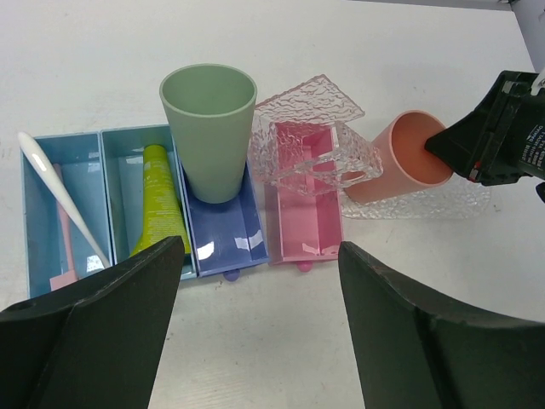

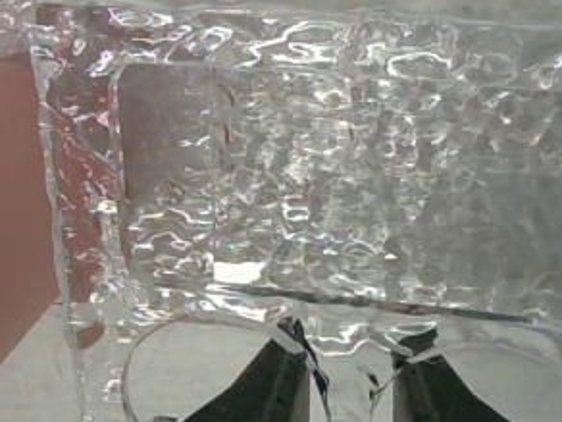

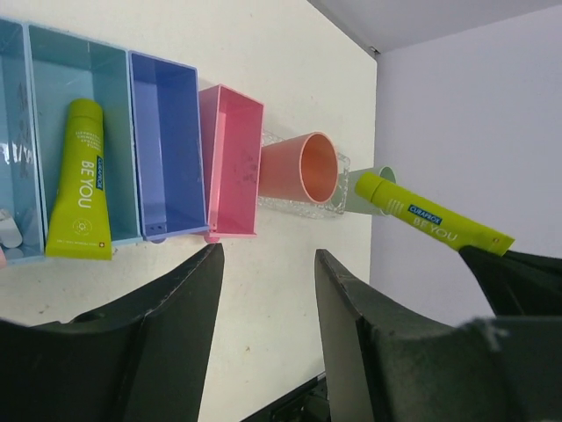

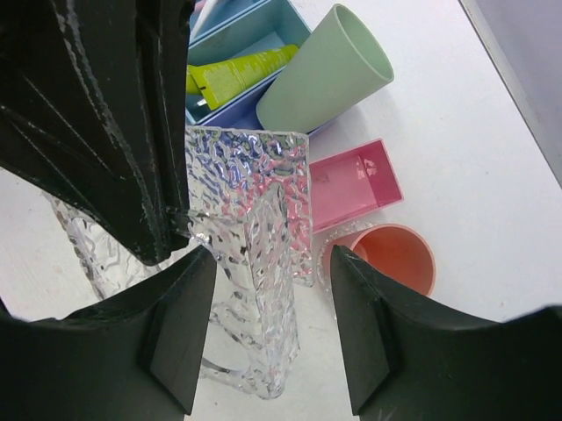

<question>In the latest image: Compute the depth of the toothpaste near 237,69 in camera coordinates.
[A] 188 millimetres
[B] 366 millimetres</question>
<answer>B</answer>
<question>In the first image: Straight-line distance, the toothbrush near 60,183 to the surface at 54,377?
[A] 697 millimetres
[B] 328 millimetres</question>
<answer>B</answer>
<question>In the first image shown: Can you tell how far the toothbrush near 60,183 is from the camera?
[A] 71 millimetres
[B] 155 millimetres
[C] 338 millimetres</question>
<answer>C</answer>
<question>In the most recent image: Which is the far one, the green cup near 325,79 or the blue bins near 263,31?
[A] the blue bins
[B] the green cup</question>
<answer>A</answer>
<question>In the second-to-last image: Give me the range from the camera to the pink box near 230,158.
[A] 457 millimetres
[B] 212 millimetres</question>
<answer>A</answer>
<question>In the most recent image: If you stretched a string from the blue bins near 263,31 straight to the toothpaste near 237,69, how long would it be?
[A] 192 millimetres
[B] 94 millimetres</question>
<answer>B</answer>
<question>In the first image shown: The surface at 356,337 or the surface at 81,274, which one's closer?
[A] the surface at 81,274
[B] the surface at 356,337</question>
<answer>B</answer>
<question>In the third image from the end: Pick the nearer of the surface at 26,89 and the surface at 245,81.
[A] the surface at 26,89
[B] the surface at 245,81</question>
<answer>B</answer>
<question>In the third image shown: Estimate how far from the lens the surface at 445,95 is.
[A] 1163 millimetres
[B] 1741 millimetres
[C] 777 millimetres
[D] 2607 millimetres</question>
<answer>C</answer>
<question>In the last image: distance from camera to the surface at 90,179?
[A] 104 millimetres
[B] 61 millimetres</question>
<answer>A</answer>
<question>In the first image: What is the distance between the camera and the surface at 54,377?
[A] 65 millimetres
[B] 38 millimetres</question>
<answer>A</answer>
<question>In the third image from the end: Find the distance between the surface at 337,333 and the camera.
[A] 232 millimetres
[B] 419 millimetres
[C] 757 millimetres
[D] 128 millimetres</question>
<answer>D</answer>
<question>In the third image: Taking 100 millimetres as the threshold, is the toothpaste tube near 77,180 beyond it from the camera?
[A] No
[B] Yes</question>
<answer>B</answer>
